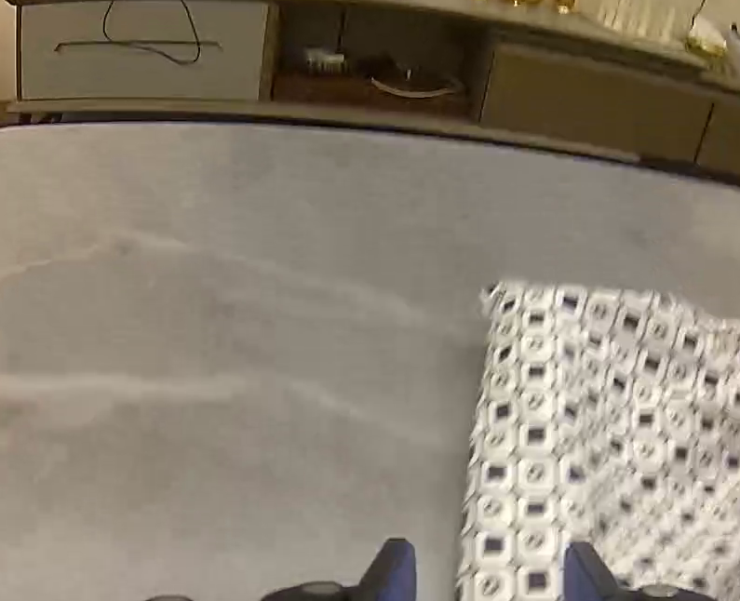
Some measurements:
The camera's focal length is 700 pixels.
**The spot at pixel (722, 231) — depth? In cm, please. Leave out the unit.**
51.1

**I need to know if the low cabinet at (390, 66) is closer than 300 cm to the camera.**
yes

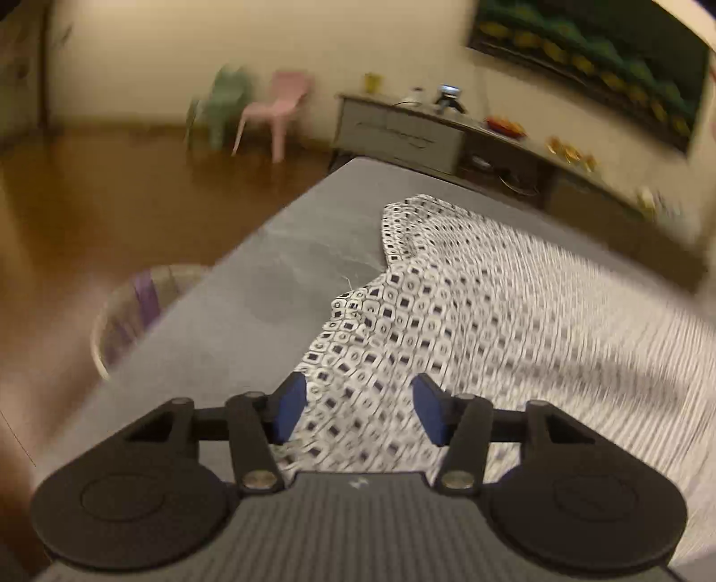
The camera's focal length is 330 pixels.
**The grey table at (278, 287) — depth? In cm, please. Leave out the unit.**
34.3

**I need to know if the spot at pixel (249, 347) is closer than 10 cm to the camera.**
no

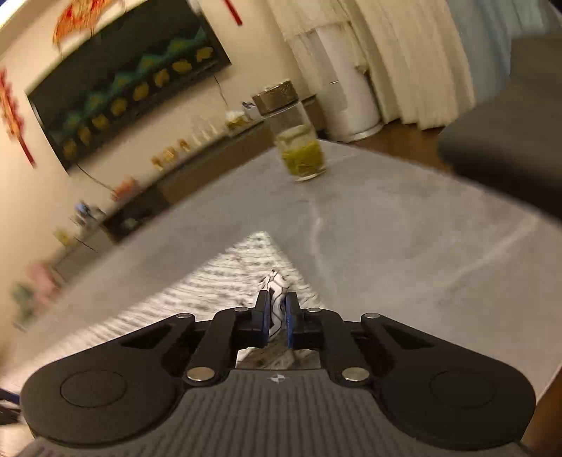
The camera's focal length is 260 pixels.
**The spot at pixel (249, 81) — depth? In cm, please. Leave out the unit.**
163.4

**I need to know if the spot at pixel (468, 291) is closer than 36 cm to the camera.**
yes

